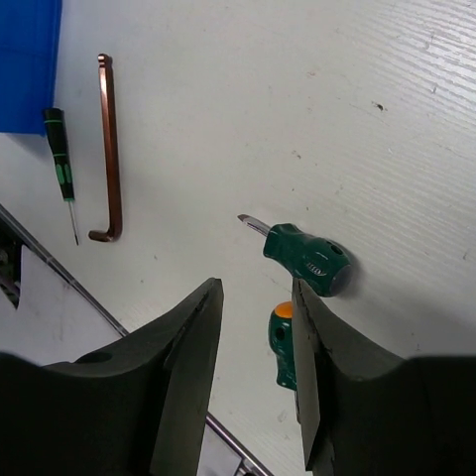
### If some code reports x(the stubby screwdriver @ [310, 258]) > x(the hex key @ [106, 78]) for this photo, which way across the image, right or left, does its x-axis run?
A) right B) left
A

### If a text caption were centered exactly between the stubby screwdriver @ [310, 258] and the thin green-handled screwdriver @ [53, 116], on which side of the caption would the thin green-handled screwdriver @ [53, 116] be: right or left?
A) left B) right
A

